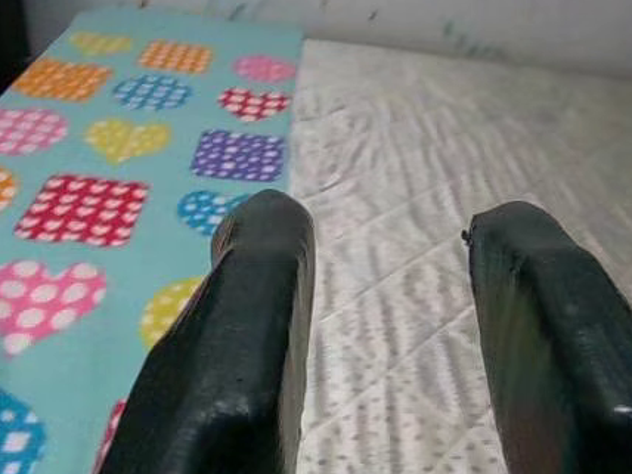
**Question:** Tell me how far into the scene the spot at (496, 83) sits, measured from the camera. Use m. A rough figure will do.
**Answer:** 1.29

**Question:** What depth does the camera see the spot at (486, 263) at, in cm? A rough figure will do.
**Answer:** 9

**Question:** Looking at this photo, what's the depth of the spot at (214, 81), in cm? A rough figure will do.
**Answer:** 110

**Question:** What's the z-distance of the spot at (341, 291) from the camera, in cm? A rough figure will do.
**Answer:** 71

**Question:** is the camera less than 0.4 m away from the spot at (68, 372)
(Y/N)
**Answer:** N

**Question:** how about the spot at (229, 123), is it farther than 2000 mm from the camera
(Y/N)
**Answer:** N

